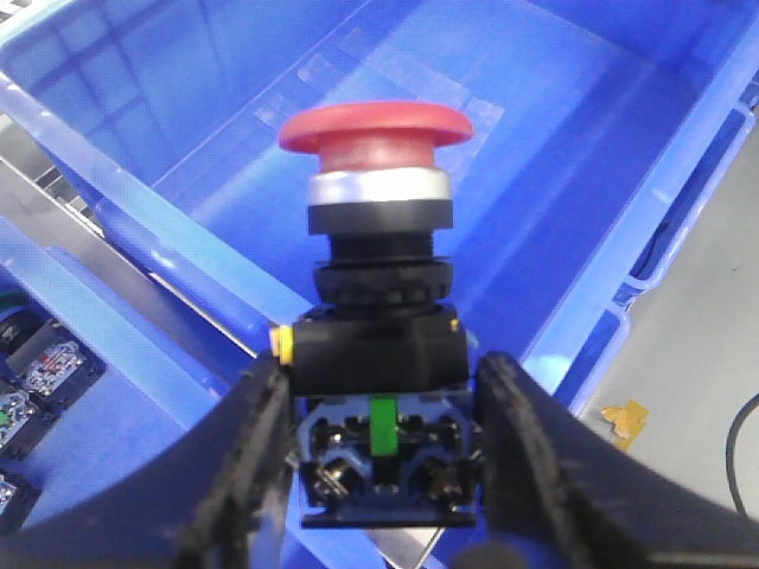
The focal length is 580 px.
Prompt: Determine the physical width of the red cap at <364, 135>. Use a full sentence.
Response: To grasp the red cap at <364, 135>, the gripper must open about 1.2 centimeters.

Prompt: Longest visible extent of the red cap at <364, 135>? Use a full sentence.
Response: Measured along its longest side, the red cap at <364, 135> is about 3.7 centimeters.

